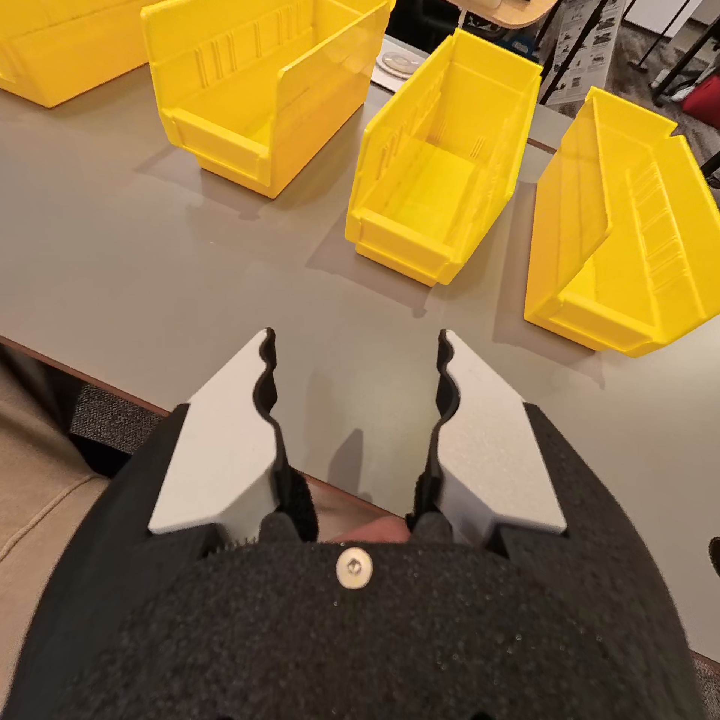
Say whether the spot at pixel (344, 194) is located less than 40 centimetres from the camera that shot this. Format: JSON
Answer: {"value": true}
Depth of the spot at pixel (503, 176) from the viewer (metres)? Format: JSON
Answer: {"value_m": 0.230}
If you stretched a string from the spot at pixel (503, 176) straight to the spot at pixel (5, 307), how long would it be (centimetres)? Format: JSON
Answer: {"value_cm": 35.7}
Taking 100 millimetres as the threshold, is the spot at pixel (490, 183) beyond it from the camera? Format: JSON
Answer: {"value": true}
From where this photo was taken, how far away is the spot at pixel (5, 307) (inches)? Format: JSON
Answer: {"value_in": 7.7}
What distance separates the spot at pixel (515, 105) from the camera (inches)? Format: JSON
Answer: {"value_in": 14.1}
